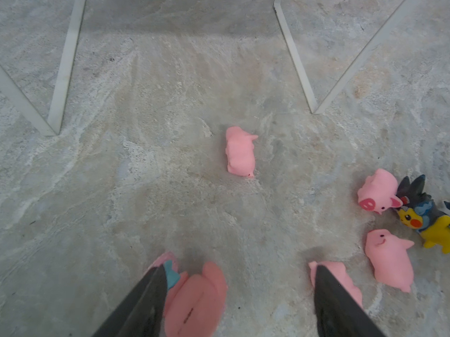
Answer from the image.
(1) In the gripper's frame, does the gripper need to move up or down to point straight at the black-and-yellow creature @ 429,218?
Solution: down
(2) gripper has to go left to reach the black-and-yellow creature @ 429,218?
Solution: no
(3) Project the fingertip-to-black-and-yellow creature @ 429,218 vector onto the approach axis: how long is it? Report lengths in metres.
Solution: 0.100 m
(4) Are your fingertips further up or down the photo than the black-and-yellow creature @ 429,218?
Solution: down
